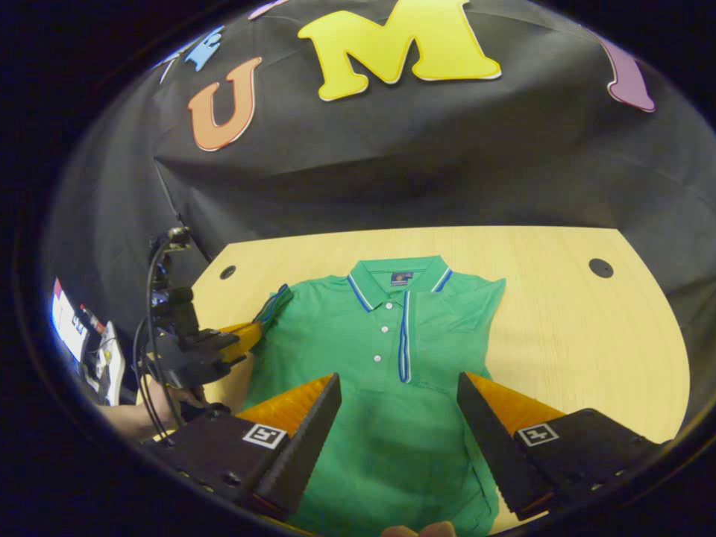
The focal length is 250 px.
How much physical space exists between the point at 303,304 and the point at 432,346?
0.226 metres

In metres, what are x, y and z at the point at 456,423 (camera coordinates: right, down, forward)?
(0.097, 0.189, 0.188)

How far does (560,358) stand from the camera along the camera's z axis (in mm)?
195

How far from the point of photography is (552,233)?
1.178 ft

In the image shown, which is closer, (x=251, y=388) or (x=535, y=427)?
(x=535, y=427)

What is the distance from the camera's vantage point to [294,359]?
1.008 feet

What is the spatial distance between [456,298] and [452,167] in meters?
0.281

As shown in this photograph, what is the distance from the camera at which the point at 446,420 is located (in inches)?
7.67

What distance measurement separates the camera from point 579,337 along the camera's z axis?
200mm

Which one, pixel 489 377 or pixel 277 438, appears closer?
pixel 277 438

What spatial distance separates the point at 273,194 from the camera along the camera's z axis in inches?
23.43

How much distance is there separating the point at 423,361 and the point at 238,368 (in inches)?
11.69

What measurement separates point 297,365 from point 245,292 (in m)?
0.257

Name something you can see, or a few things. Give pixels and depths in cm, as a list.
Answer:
- green shirt [396, 358]: 27.2 cm

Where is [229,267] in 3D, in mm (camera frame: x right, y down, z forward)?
(-361, -6, 596)

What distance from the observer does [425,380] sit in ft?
0.777

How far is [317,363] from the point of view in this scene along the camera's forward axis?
0.949 feet
